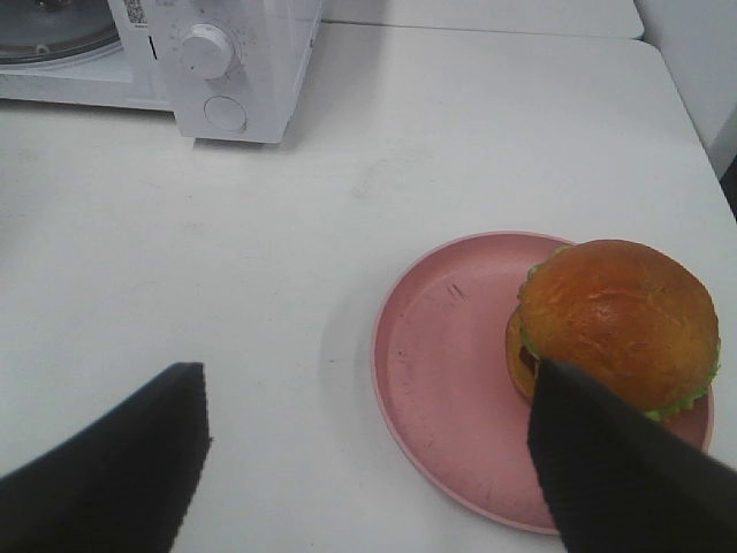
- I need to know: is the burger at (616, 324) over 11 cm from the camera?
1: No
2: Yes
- 2: Yes
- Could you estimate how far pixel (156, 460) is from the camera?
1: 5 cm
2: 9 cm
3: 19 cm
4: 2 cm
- 2: 9 cm
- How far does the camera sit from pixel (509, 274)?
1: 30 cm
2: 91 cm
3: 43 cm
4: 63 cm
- 3: 43 cm
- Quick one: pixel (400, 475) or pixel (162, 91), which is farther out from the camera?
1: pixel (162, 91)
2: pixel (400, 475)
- 1: pixel (162, 91)
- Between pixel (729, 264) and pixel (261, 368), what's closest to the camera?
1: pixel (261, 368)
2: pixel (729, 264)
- 1: pixel (261, 368)
